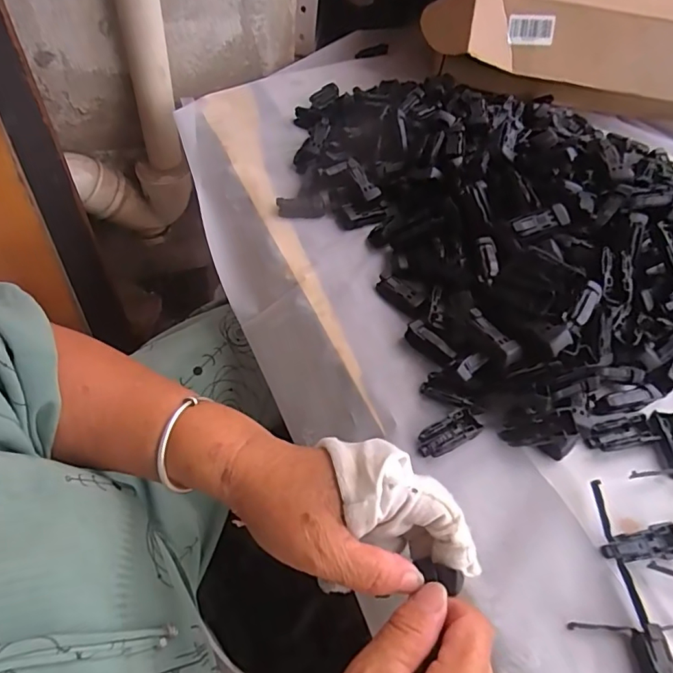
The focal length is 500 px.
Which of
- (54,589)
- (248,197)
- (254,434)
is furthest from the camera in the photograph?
(248,197)

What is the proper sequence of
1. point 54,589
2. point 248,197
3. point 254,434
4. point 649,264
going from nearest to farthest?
point 54,589 → point 254,434 → point 649,264 → point 248,197

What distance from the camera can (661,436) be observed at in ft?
1.296

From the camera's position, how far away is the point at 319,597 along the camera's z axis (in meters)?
0.474

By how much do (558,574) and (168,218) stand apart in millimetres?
687

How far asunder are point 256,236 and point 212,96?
0.233 metres

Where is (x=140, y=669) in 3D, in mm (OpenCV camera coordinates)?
(-101, 168, 258)

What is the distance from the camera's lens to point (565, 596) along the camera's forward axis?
33.8 centimetres

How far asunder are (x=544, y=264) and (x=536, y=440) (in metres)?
0.135

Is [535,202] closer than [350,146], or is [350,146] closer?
[535,202]

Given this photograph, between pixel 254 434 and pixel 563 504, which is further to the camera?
pixel 563 504

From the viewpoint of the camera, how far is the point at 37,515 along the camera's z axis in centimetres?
23.1

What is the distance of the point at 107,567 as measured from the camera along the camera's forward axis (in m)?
0.257

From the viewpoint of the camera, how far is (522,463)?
385mm

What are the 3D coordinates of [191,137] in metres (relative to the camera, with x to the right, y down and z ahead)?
(-0.170, -0.234, 0.560)

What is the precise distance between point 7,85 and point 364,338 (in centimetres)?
51.4

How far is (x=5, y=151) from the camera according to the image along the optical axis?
54.9 centimetres

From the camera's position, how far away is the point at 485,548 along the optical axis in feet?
1.143

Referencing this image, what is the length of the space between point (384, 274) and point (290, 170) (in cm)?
17.5

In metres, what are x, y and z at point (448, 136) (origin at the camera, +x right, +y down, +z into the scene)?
(0.108, -0.199, 0.496)

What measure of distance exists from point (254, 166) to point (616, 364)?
0.388m

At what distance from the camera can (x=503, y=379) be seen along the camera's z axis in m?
0.393

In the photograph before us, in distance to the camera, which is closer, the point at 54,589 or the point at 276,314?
the point at 54,589
